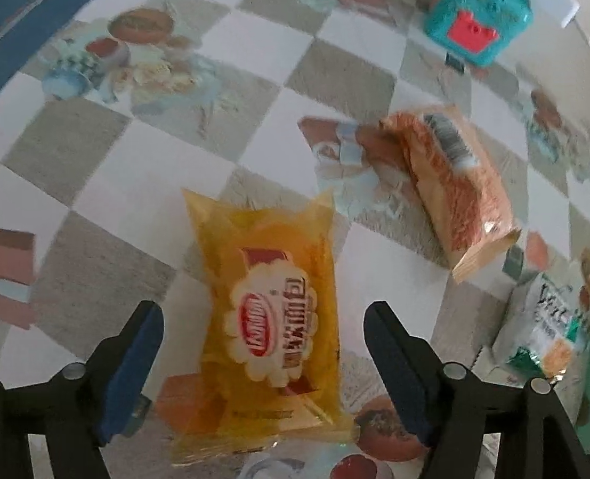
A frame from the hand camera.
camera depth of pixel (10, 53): 0.146 metres
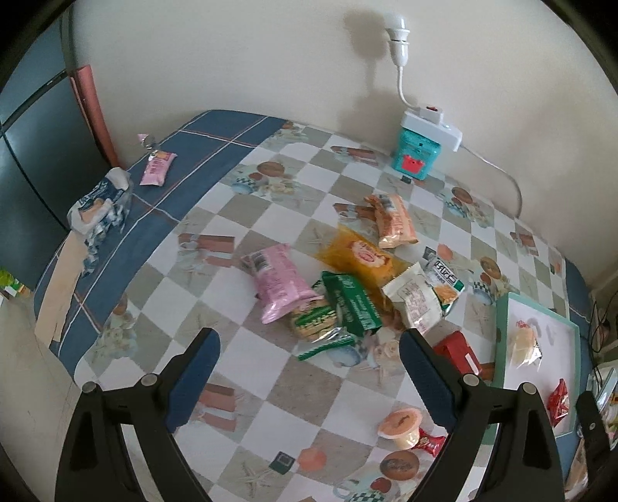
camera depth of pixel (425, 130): 0.331 metres
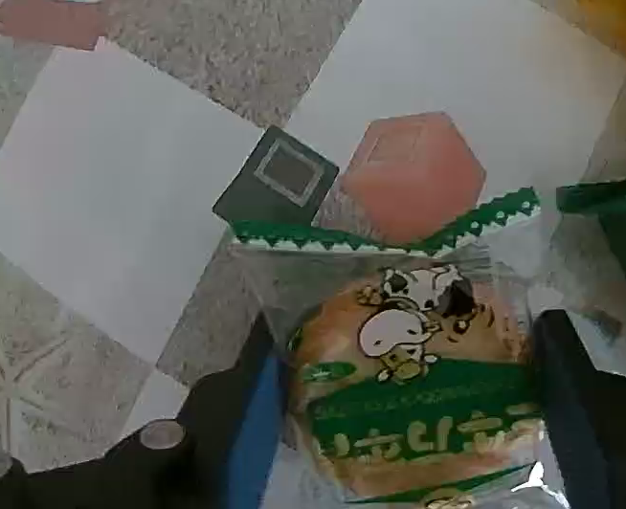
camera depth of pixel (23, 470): 0.079 metres
